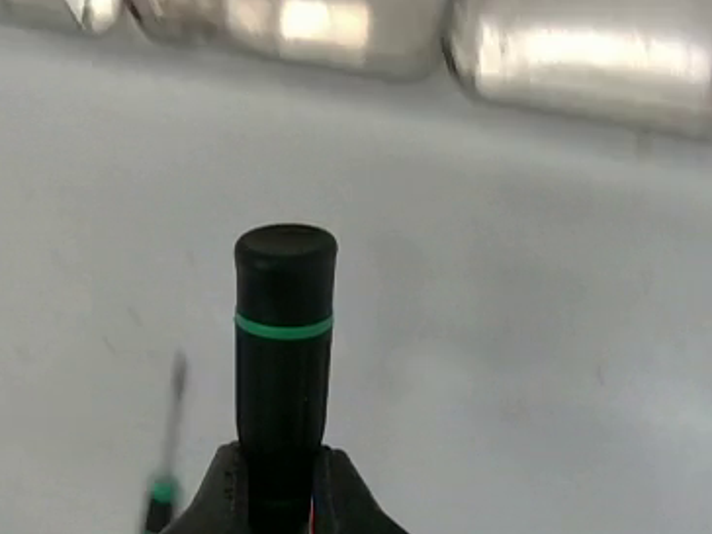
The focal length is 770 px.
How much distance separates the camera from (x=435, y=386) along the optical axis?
25.8 centimetres

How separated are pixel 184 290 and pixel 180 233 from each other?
0.02 meters

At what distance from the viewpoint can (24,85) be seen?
0.28m

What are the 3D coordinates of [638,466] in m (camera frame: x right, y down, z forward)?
(0.090, 0.064, 0.247)

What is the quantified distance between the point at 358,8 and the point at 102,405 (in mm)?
169

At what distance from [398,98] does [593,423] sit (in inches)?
4.75

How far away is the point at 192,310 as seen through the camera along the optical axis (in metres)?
0.27

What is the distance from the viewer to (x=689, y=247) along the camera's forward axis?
0.24 metres

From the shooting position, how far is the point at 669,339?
24.2 cm

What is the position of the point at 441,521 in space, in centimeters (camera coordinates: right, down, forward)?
(3.0, 8.8, 26.2)

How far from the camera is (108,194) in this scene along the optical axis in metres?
0.28

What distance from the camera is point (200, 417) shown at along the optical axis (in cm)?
27.7

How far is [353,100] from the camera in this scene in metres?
0.26

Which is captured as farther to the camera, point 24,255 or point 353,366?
point 24,255

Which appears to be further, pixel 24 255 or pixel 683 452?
pixel 24 255

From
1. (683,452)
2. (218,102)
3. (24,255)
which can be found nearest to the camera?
(683,452)

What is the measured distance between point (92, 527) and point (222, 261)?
0.12 m

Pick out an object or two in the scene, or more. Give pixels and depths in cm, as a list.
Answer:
- black-and-green screwdriver (284, 343): 13.6 cm
